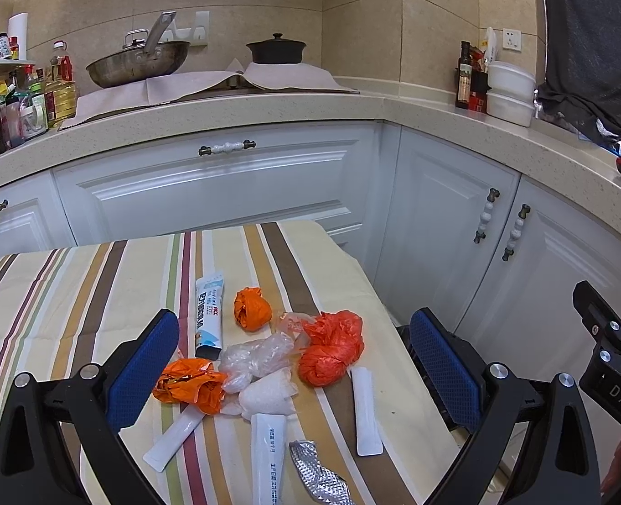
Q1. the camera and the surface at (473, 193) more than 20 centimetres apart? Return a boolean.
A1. True

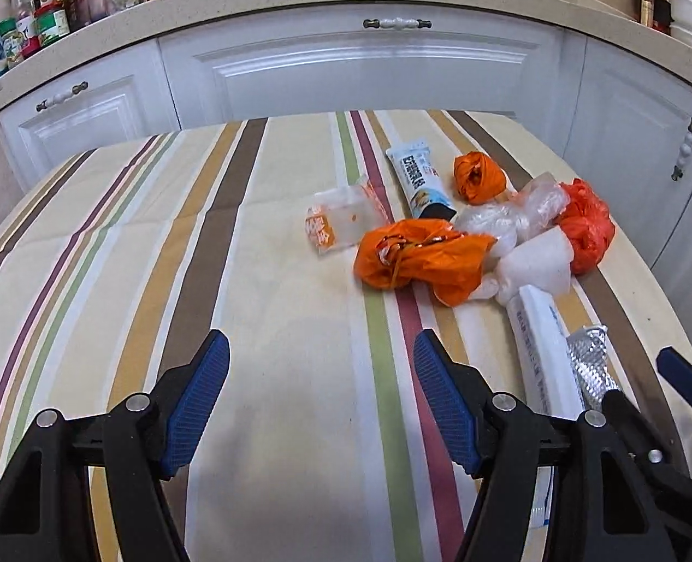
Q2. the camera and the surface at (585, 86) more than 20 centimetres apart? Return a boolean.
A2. True

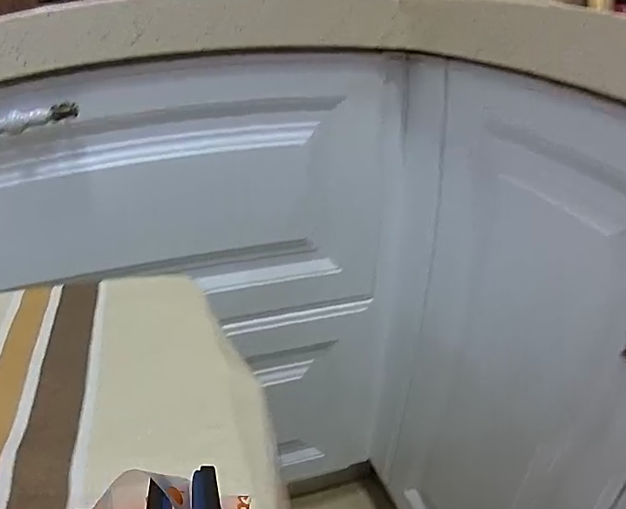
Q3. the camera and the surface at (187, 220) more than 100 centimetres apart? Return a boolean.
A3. False

